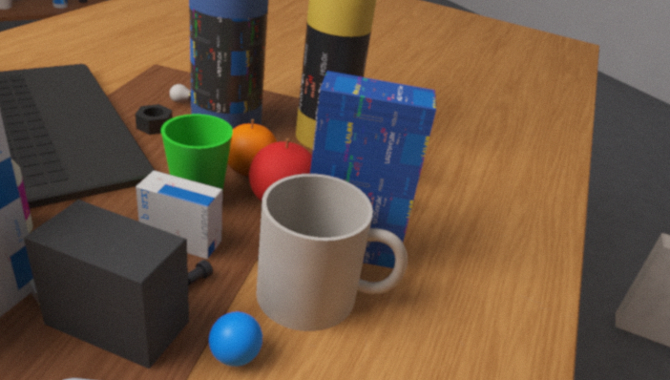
- Which sits further from the lens, the mug @ column 313, row 266 or the cup @ column 195, row 158?
- Looks like the cup.
- Estimate the camera's range to point column 566, row 85. (Unit: mm)
- 1016 millimetres.
- Say the depth of the box @ column 374, row 147. (Unit: mm)
- Around 473 millimetres.
- the depth at point column 232, row 335? (Unit: mm)
- Maybe 409 millimetres.
- Work out how far point column 210, row 58 is from the camera's viewpoint. (Unit: mm)
- Roughly 635 millimetres from the viewpoint.
- At what distance from the camera does point column 415, row 327 appear? (Unit: mm)
- 486 millimetres from the camera.
- Distance of point column 221, row 64 from the lens? (Unit: mm)
- Approximately 636 millimetres.
- distance from camera to point column 437, row 45? (Unit: mm)
- 1105 millimetres from the camera.
